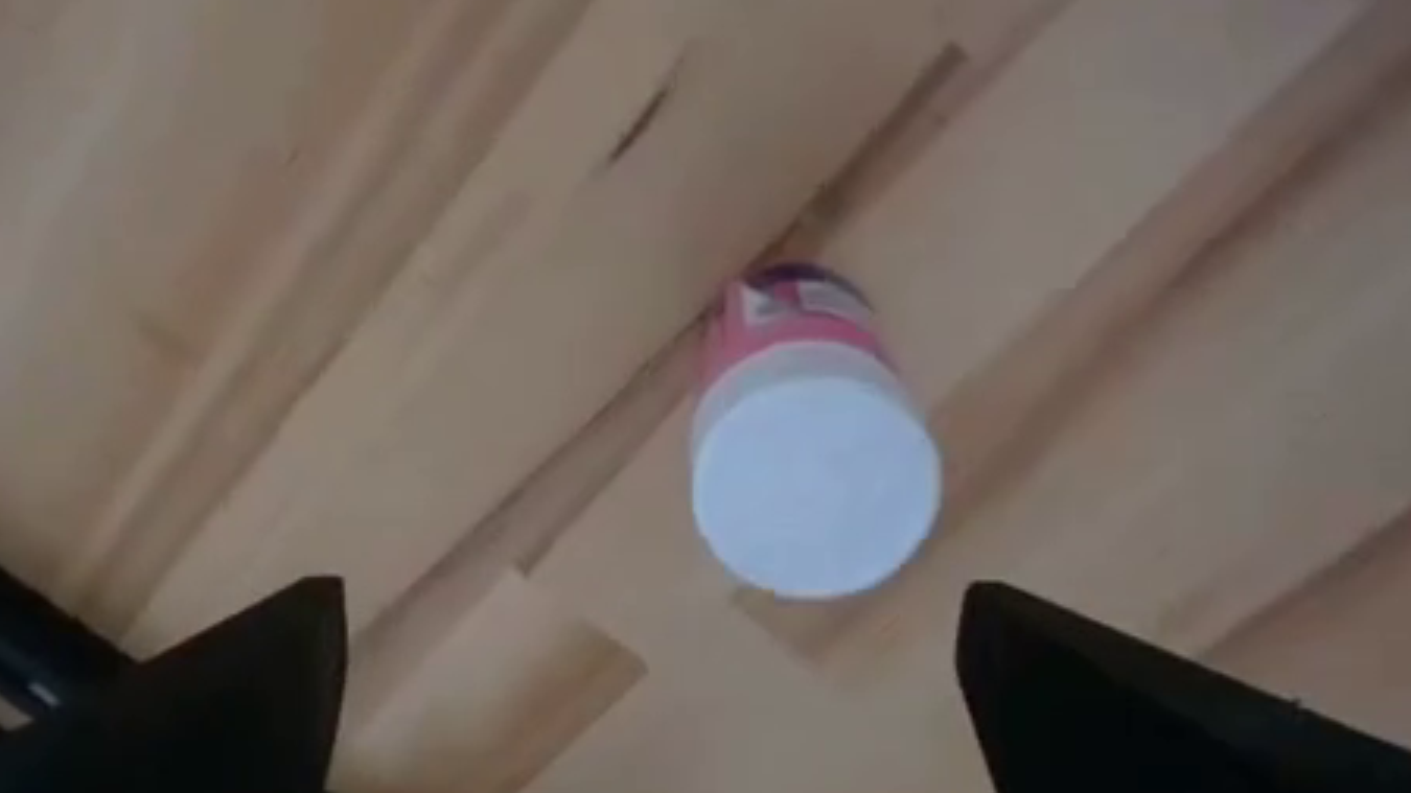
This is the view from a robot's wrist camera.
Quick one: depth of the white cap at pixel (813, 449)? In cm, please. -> I'd say 15.2 centimetres.
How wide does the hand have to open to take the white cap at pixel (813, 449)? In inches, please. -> Looks like 1.4 inches.
